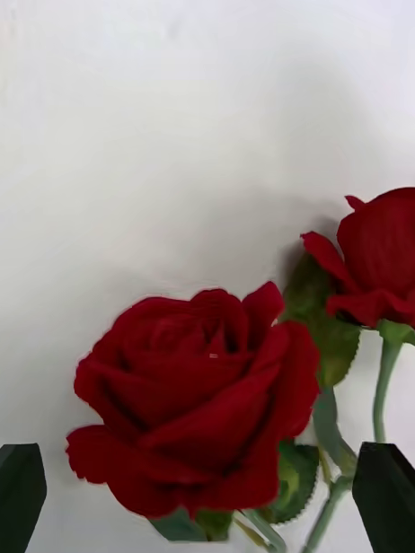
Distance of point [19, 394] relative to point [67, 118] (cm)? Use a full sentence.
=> A string stretched from point [67, 118] to point [19, 394] would measure 11.2 cm.
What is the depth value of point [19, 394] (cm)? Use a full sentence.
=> From the lens, point [19, 394] is about 13.9 cm away.
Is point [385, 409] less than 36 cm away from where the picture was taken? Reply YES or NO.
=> YES.
